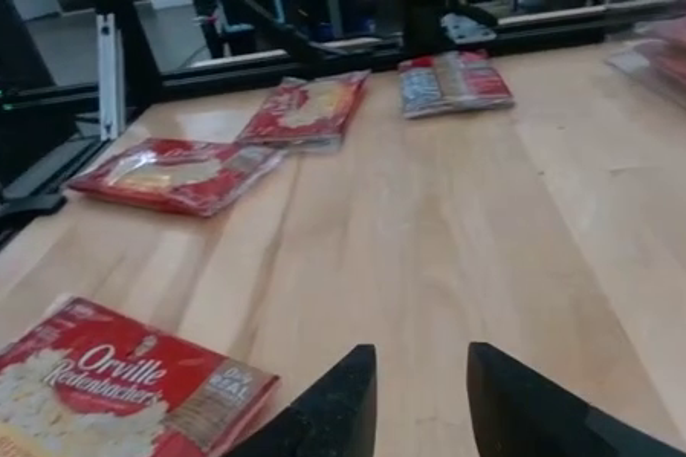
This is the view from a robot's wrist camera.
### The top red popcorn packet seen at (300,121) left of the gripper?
yes

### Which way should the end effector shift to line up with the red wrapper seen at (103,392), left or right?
left

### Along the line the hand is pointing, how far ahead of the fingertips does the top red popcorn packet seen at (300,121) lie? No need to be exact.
~40 centimeters

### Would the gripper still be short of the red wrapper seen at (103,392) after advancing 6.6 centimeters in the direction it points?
yes

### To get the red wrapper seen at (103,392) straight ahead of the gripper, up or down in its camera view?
down

